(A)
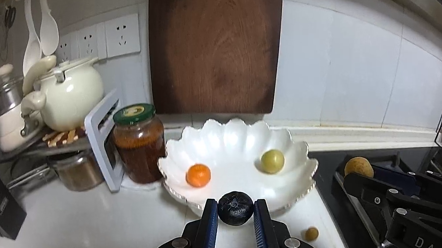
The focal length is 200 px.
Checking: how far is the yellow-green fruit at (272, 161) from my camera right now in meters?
0.390
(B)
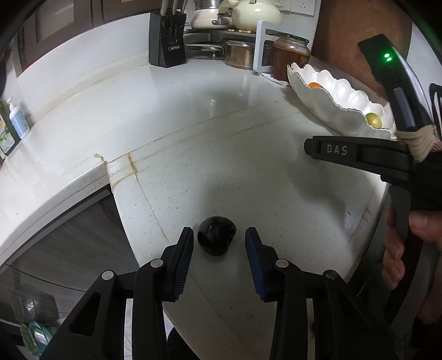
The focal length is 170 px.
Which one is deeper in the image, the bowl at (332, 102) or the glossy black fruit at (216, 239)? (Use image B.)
bowl
